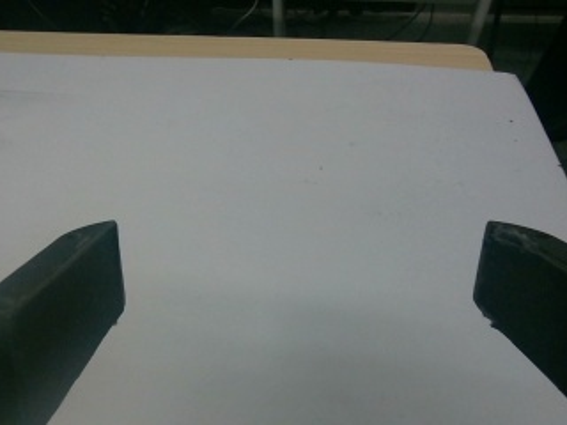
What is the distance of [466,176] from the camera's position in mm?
260

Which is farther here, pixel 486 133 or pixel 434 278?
pixel 486 133

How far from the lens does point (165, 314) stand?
0.197m

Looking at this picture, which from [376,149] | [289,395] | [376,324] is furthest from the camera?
[376,149]

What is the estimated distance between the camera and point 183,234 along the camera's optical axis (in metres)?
0.232

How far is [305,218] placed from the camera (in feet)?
0.782

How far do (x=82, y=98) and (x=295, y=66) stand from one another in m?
0.197

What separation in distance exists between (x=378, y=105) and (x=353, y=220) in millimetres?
126

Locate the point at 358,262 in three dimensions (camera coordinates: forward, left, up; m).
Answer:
(0.217, -0.041, -0.028)

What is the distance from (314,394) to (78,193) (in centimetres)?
20.0

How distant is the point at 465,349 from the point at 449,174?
0.397 feet

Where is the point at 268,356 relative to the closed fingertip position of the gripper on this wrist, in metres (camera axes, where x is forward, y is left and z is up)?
(0.069, 0.010, -0.062)

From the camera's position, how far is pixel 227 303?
201mm

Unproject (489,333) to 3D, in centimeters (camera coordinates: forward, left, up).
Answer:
(18.9, -9.8, -5.8)

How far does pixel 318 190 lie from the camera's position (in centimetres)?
25.4

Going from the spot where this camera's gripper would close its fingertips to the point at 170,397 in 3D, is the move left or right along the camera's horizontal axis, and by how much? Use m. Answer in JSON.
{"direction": "left", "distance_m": 0.053}

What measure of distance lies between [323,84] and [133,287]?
9.18 inches

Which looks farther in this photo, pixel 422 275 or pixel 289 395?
pixel 422 275

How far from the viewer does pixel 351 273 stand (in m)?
0.212

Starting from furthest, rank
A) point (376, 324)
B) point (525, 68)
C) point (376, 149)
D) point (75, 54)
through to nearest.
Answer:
1. point (525, 68)
2. point (75, 54)
3. point (376, 149)
4. point (376, 324)

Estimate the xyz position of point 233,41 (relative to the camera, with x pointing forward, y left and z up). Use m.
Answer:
(0.445, 0.059, 0.199)

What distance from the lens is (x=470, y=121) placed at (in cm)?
29.8

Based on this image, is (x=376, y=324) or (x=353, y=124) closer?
(x=376, y=324)

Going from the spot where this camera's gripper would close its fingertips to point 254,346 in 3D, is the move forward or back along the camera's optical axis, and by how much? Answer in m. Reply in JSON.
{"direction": "forward", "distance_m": 0.073}

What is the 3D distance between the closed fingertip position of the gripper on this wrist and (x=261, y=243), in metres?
0.116

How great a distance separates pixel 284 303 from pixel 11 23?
1470mm

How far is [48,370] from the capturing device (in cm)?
6.1
